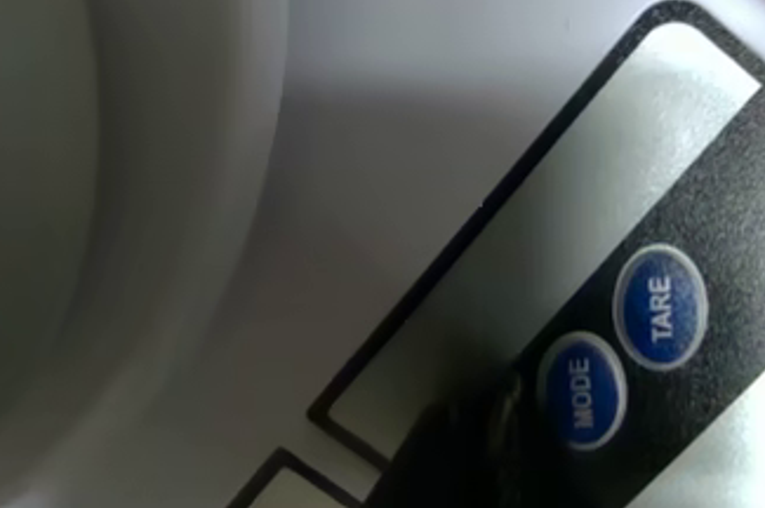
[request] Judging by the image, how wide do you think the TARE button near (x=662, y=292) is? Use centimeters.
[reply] 1 cm.
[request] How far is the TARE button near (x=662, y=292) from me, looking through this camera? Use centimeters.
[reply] 9 cm.
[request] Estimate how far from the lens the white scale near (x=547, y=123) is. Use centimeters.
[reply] 9 cm.
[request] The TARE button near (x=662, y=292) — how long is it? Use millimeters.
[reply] 15 mm.
